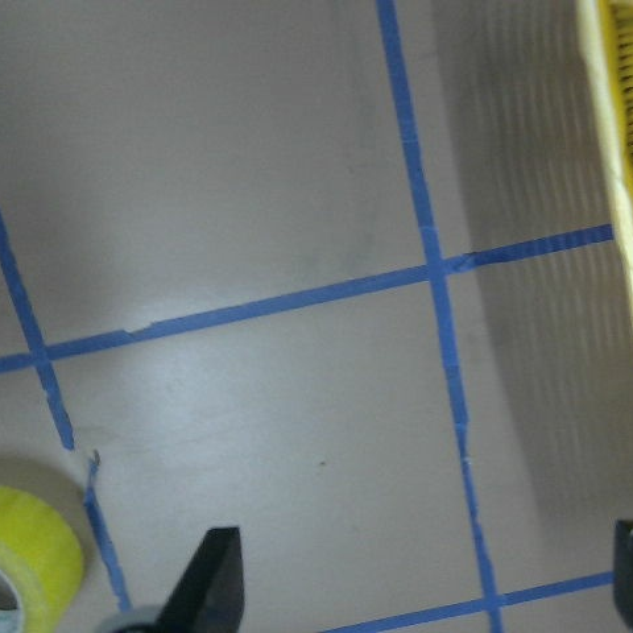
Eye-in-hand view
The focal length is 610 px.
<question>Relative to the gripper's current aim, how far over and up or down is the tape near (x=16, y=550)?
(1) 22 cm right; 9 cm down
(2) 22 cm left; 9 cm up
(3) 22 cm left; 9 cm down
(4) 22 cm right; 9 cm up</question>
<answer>(3)</answer>
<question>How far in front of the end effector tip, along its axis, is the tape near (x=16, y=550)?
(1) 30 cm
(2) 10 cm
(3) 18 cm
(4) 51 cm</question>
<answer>(3)</answer>
